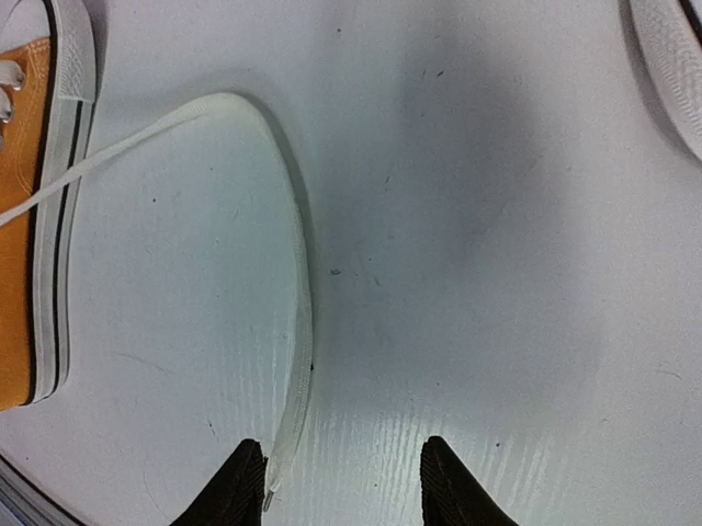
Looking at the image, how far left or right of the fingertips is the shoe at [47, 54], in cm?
About 15.1 centimetres left.
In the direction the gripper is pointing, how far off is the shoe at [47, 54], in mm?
102 millimetres forward.
